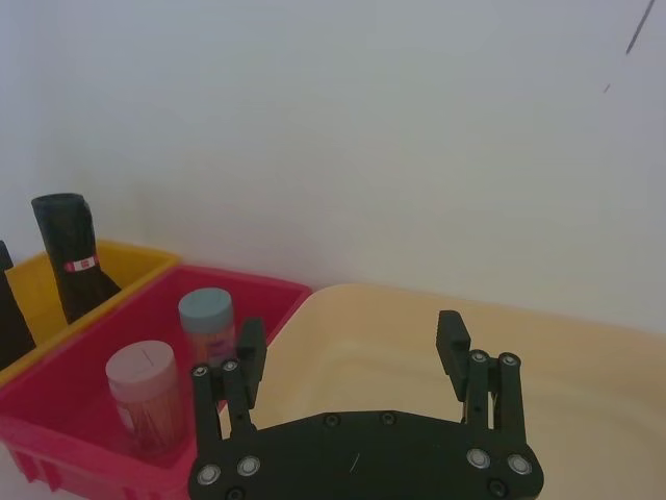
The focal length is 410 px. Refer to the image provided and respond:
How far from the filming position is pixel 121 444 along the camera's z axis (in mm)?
347

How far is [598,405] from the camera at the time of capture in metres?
0.367

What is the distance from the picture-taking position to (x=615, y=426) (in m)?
0.350

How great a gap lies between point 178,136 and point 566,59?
37.9cm

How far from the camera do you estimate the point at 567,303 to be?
0.372 metres

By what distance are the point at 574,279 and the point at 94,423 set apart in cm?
44.9

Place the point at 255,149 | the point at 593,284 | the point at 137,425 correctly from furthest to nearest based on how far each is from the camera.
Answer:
the point at 255,149, the point at 593,284, the point at 137,425

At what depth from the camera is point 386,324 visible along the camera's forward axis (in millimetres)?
438

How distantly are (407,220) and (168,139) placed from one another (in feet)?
0.929

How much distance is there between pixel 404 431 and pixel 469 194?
294 millimetres

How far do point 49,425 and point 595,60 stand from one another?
0.516 m

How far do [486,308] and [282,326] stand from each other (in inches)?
7.77

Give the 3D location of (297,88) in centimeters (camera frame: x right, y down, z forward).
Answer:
(-3.6, -15.2, 38.3)

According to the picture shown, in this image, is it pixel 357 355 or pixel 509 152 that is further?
pixel 357 355

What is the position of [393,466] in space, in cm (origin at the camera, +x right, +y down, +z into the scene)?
(1.5, 5.4, 10.1)

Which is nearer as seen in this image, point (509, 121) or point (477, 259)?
point (509, 121)

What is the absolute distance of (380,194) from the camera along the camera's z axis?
40.0cm

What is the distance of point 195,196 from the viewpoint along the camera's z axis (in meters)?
0.482

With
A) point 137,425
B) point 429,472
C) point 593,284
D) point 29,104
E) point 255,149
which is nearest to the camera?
point 429,472

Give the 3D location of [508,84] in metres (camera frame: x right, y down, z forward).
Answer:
(0.136, -0.129, 0.318)

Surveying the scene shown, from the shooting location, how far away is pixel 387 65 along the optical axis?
346 mm

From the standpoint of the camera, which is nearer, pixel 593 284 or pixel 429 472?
pixel 429 472

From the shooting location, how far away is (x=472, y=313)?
404mm
